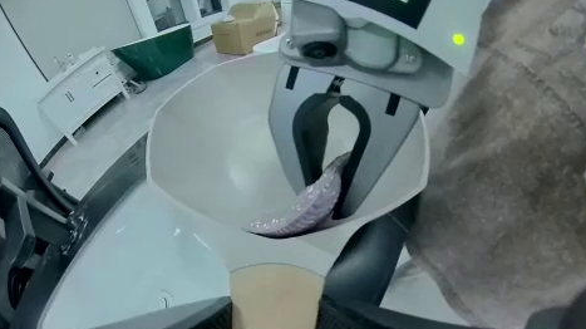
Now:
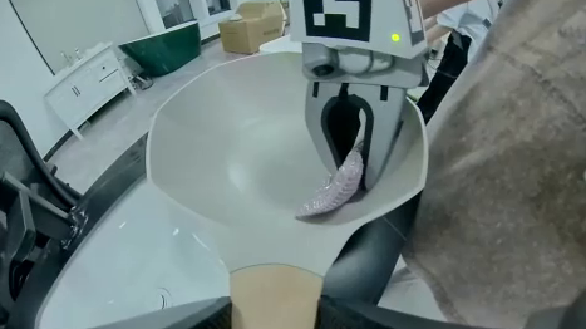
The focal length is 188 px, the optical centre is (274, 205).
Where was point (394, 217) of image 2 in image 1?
[397, 214]
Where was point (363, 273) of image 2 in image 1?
[365, 271]
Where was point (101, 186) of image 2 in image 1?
[99, 190]
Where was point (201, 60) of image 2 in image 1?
[194, 63]
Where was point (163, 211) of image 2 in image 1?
[163, 213]
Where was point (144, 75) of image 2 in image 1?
[138, 79]
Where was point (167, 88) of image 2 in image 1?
[162, 91]
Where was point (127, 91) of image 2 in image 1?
[121, 95]
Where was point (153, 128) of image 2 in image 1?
[153, 128]
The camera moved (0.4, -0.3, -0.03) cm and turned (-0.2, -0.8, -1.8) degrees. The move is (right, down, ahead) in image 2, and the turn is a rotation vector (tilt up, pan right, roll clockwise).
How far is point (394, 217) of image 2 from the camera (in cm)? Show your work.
Match in image 1: (397, 214)
Lens distortion: too large to triangulate
Depth ≈ 22.1 cm
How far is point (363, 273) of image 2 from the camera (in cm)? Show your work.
Match in image 1: (365, 271)
Lens distortion: too large to triangulate
Depth ≈ 19.9 cm
